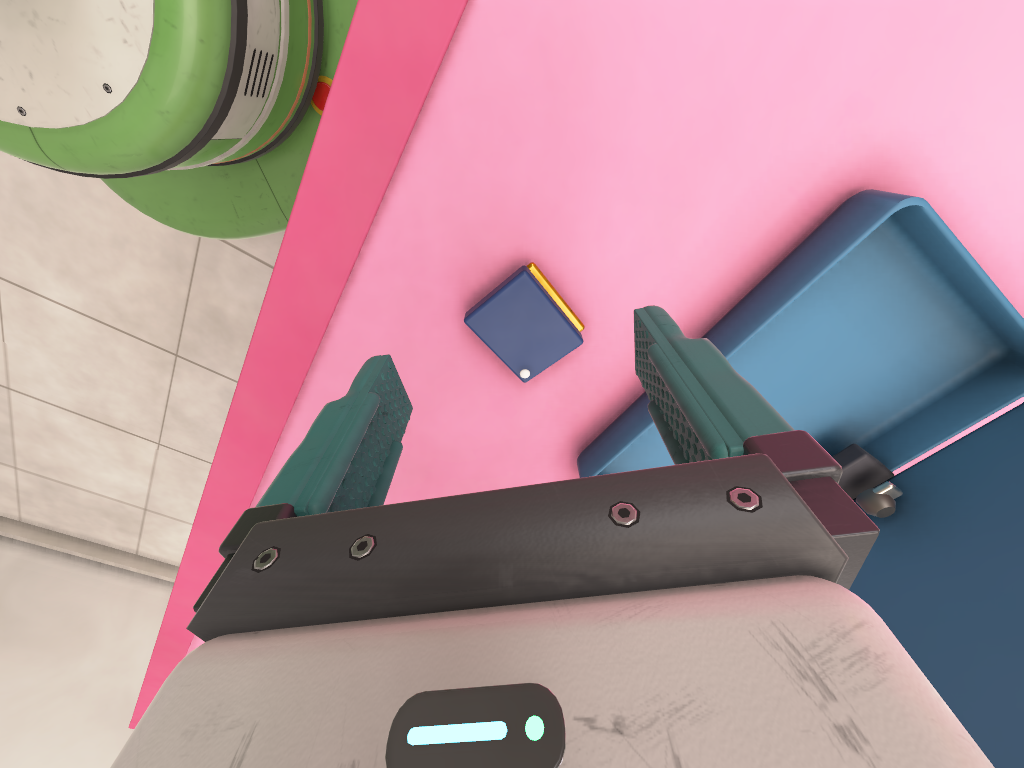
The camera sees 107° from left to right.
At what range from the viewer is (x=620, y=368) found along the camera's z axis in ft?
0.783

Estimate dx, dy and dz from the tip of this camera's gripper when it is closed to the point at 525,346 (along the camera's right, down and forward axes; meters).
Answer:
(0.007, -0.012, 0.061)

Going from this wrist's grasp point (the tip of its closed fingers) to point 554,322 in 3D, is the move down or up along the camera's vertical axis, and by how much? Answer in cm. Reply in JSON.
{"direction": "up", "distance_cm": 2.5}

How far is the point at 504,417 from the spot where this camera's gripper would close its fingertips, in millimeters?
112

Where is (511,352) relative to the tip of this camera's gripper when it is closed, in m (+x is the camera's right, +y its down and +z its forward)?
(-0.001, -0.009, 0.063)

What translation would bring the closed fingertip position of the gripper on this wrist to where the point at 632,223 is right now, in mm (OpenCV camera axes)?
(60, -72, 38)

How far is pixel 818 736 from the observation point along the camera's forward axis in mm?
35

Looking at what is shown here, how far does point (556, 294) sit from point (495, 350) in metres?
0.046

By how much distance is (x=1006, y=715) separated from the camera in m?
0.179

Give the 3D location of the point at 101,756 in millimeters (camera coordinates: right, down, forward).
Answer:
(-1337, 1214, 1240)

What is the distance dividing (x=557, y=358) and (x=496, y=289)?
0.171 feet

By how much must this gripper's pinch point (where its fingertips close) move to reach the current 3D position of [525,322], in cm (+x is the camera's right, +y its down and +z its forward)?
(0.6, -2.5, 5.3)

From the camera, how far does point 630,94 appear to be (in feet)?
0.533

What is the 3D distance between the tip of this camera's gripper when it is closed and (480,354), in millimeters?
83

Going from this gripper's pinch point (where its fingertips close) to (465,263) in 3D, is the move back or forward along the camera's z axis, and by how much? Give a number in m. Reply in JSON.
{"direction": "forward", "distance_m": 0.049}

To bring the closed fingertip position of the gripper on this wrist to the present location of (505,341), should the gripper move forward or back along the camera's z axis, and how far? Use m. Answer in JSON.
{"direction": "forward", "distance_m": 0.059}

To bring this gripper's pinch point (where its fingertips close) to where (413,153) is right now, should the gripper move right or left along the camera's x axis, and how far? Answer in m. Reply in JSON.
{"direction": "left", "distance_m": 0.046}

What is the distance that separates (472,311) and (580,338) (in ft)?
0.202

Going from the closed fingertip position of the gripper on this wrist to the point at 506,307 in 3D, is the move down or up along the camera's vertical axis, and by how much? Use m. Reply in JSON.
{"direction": "up", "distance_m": 0.032}

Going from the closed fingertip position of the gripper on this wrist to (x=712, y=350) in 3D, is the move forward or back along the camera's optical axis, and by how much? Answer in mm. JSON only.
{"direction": "back", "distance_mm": 46}
